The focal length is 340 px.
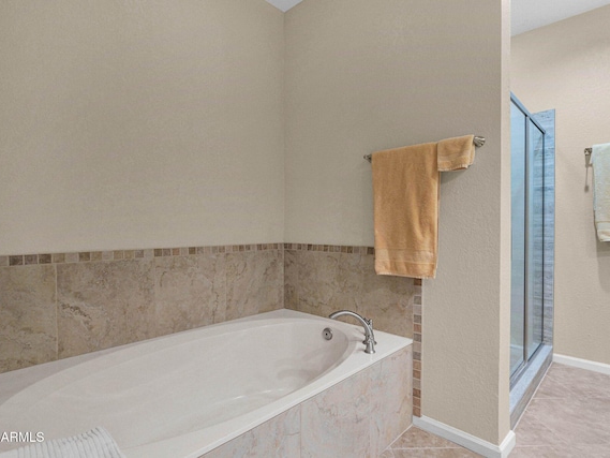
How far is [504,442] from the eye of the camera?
1.55m

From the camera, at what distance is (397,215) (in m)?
1.79

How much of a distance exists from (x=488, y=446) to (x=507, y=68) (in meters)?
1.74

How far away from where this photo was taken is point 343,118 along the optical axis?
6.99 feet

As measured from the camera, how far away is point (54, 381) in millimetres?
1315

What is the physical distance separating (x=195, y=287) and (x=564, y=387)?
96.4 inches

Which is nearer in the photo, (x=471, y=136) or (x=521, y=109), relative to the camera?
(x=471, y=136)

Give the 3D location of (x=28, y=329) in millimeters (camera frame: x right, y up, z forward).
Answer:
(-1140, -416, 1420)

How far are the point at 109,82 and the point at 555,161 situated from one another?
10.0 ft

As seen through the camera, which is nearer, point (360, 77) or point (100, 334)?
point (100, 334)

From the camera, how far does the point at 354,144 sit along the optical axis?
2.08m

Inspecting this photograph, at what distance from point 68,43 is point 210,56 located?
75 centimetres

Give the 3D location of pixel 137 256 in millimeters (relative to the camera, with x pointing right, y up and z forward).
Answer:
(-841, -140, 1727)

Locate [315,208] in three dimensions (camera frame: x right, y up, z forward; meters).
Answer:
(0.07, 0.14, 2.29)

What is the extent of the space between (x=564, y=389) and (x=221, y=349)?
7.20ft

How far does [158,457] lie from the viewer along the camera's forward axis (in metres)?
0.85

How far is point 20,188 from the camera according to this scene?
4.62 ft

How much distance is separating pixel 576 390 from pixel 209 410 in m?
2.27

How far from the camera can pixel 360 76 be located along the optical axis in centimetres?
205

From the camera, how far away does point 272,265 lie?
2.42 meters

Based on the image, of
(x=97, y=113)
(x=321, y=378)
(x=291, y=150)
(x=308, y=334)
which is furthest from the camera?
(x=291, y=150)

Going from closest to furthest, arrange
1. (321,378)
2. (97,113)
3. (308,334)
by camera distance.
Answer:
(321,378) < (97,113) < (308,334)
